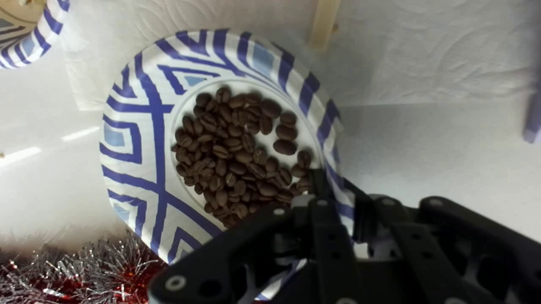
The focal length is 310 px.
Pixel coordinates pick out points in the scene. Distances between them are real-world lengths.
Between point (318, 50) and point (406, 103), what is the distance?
0.166ft

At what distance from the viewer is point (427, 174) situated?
0.164 meters

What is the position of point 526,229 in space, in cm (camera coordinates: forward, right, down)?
(15.9, 13.1, 3.9)

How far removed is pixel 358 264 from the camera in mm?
91

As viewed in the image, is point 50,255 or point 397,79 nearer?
point 397,79

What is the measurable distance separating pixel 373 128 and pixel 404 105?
19 millimetres

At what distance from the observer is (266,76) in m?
0.137

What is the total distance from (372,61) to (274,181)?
3.36 inches

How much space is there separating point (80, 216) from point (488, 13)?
1.023 feet

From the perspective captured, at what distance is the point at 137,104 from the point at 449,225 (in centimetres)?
16.1

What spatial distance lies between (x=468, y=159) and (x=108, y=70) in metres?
0.214

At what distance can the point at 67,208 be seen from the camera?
269mm

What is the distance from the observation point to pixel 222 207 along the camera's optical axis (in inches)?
8.04

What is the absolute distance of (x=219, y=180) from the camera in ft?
0.642

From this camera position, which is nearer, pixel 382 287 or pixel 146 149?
pixel 382 287

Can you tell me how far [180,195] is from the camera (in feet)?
0.689

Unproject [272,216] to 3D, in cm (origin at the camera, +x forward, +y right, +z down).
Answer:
(11.6, 0.0, 2.4)

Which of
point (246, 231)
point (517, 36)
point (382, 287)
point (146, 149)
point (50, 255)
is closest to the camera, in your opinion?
point (382, 287)

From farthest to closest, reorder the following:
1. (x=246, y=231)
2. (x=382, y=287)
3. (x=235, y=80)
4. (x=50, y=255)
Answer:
(x=50, y=255), (x=235, y=80), (x=246, y=231), (x=382, y=287)

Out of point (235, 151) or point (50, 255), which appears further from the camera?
point (50, 255)

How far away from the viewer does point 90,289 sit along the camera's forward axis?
0.227 meters

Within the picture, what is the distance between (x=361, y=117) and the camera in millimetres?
162

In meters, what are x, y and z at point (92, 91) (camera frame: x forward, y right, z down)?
(0.209, -0.121, -0.042)
